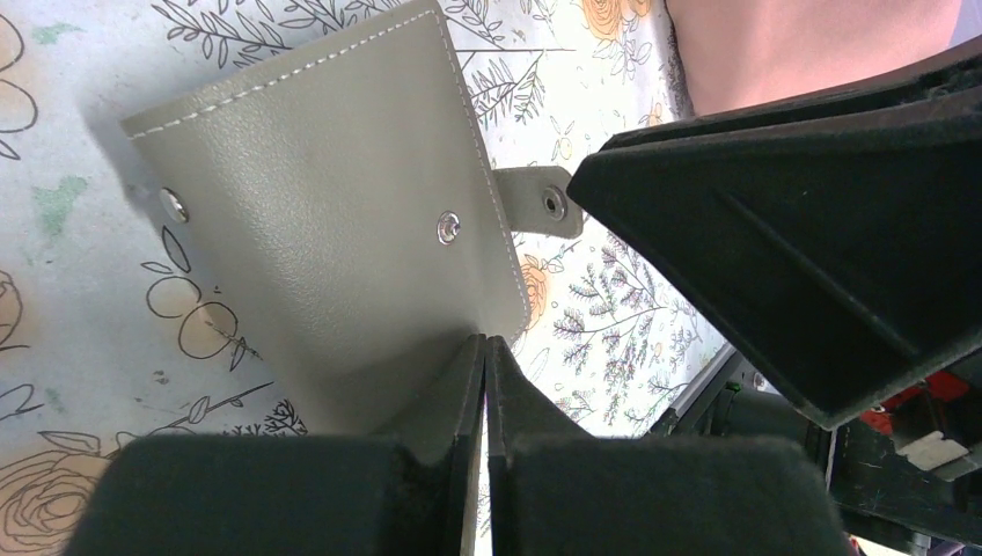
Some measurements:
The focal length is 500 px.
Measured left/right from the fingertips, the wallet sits three centimetres left.
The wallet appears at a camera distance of ten centimetres.
